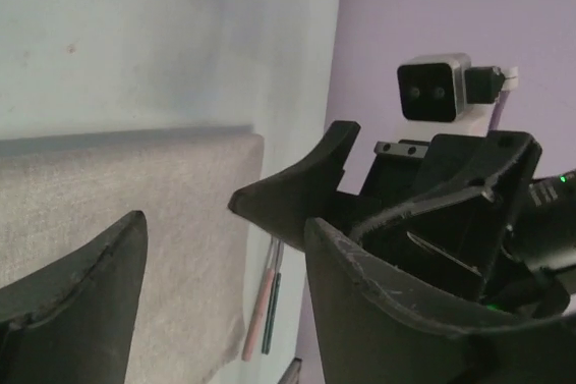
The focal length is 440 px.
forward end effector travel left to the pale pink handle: 14.2 cm
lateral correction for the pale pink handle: right by 4.2 cm
